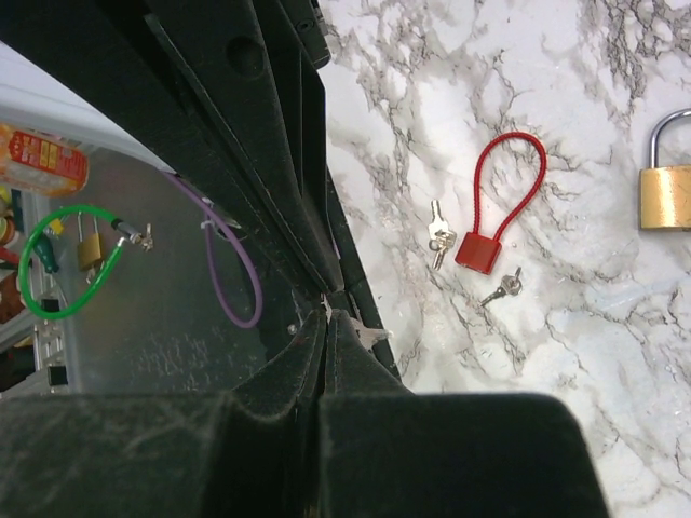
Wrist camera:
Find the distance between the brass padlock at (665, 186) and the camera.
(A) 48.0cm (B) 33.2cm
(B) 33.2cm
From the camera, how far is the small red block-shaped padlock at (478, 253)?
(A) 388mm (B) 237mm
(A) 388mm
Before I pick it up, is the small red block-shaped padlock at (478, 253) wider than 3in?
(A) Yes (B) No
(B) No
